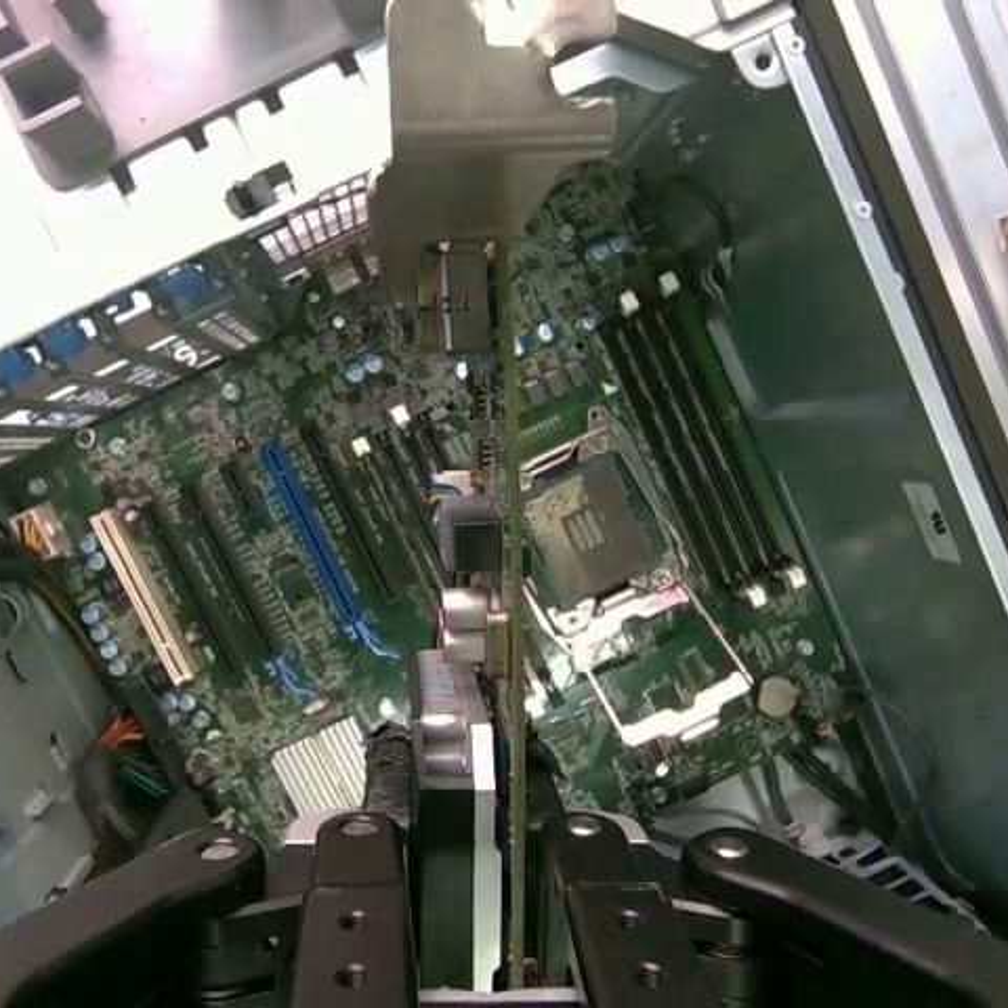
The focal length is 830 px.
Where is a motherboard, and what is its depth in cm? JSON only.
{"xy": [255, 561], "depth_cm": 38.7}
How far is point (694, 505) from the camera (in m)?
0.389
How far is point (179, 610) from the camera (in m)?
0.386
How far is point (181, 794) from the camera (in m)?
0.361
